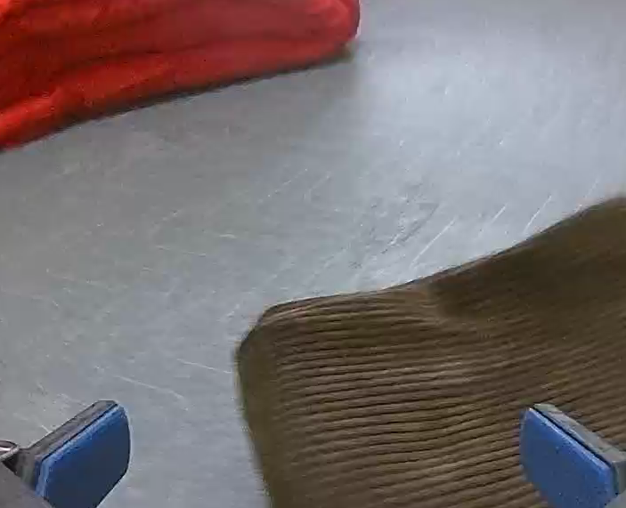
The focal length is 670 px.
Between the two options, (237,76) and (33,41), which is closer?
(33,41)

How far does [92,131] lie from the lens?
31.15 inches

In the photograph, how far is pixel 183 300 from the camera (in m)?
0.501

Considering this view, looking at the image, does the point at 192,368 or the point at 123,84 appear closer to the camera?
the point at 192,368

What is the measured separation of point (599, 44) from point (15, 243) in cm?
76.1

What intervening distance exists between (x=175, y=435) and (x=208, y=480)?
4.5 cm

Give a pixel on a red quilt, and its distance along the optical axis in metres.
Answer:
[153, 13], 0.729 metres

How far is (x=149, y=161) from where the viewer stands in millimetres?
695

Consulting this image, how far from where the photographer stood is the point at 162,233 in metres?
0.580

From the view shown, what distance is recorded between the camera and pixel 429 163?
0.614m

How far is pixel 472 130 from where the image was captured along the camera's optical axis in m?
0.654

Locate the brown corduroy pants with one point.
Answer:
(518, 396)

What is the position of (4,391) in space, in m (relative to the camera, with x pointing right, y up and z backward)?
(-0.226, -0.101, -0.441)

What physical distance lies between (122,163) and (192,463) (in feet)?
1.384

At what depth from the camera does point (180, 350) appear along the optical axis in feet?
1.493

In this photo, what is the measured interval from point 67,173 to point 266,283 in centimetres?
33.4

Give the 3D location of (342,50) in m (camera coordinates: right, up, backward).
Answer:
(0.039, 0.282, -0.887)

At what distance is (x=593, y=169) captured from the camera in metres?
0.569
